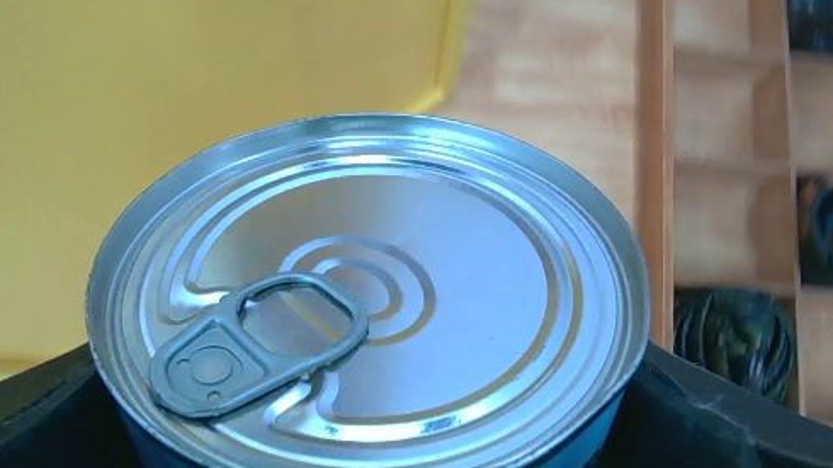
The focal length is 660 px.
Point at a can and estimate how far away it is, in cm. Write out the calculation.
Pixel: (369, 325)
Endpoints: (104, 379), (626, 379)
Apparent size = 626 - 104 = 522 px
Real size ≈ 6.8 cm
Depth = focal length * real size / apparent size = 660 * 6.8 / 522 = 8.6 cm
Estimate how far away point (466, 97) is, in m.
0.506
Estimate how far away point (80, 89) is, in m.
0.224
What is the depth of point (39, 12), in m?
0.185
